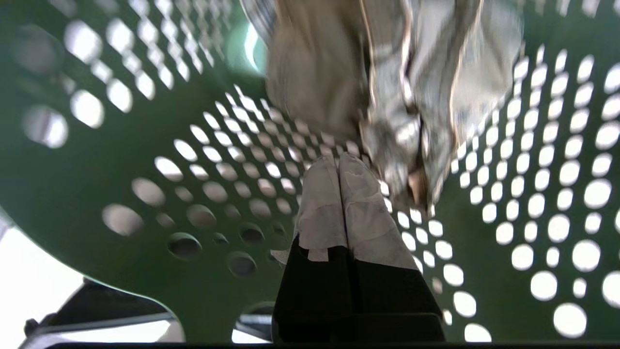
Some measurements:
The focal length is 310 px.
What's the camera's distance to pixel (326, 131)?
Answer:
0.405 m.
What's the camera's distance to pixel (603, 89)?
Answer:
0.252 m.
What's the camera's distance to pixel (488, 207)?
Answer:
0.326 m.
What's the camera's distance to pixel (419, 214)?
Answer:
0.349 m.
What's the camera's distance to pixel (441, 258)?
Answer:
0.308 m.
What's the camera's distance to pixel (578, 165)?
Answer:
0.255 m.
